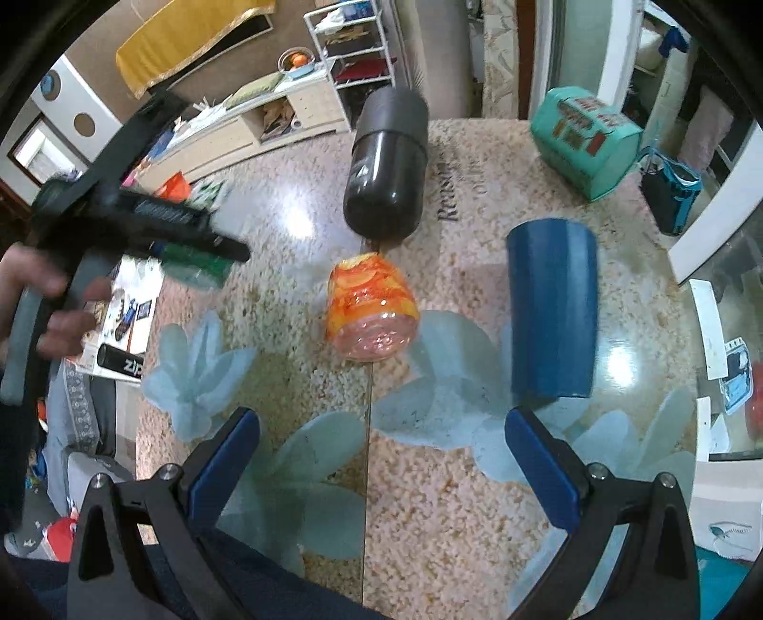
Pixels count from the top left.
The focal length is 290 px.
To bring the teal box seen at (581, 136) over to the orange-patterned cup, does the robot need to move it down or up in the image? down
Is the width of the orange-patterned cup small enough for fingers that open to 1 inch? nope
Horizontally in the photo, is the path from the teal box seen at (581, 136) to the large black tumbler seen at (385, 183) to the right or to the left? left
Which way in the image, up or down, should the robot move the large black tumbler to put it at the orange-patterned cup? down
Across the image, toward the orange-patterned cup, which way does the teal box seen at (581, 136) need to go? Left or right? left
